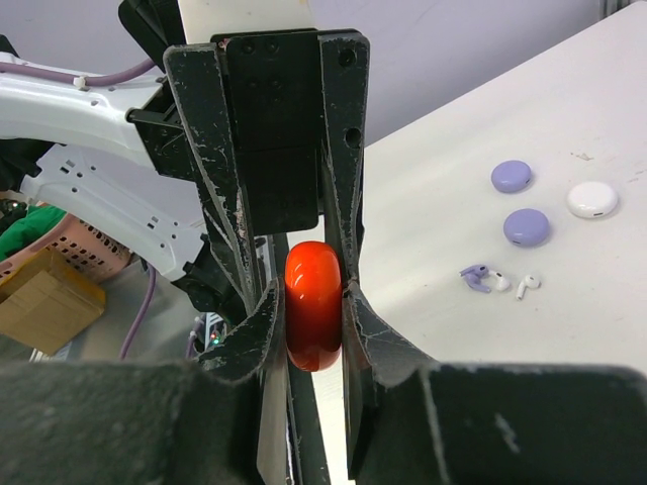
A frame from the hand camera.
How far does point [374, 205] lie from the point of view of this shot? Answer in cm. Maybe 63.4 cm.
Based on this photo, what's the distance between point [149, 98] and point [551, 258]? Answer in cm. Looks like 43.6 cm.
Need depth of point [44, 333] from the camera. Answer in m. The camera is 0.758 m from point [44, 333].
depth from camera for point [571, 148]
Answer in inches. Point [571, 148] sits about 20.7 in away.
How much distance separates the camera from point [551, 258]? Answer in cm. About 44.3 cm.
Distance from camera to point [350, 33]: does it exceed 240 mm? no
